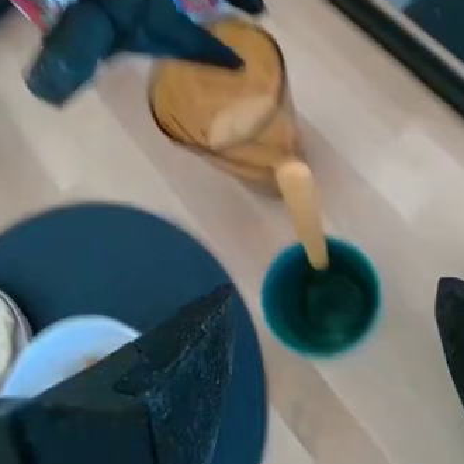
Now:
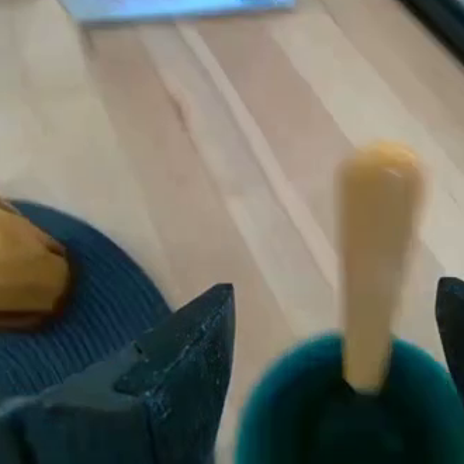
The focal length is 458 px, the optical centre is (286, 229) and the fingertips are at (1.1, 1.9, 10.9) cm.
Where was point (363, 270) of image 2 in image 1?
[304, 219]
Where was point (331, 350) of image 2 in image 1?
[299, 250]
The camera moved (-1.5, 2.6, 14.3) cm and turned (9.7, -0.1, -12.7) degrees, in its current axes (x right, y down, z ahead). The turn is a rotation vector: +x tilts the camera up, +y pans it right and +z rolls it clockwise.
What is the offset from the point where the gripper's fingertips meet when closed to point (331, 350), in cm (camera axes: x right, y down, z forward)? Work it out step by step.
Same point in image 1: (299, 250)
Lens distortion: small
Without the rotation = (299, 250) rotated by (-9.7, 0.1, 12.7) degrees = (286, 331)
Disparity in x = 286 - 331 = -45 px
Pixels from centre = 286 - 286 = 0 px
Depth = (focal length * move right - pixels from centre * move ahead) / disparity = (458 * (-1.5) - 0 * 14.3) / (-45) = (-687 - 0) / (-45) = -687 / (-45) = 15.3 cm
Right of the camera = (x - centre x) * depth / focal length = (331 - 286) * 15.3 / 458 = 1.5 cm
Down from the camera = (y - centre y) * depth / focal length = (350 - 229) * 15.3 / 458 = 4.0 cm
Offset = (right, down, depth) - fingertips = (1.5, 4.0, 15.3) - (1.1, 1.9, 10.9) = (0.4, 2.1, 4.4) cm
Would closing now pinch that exact spot? no
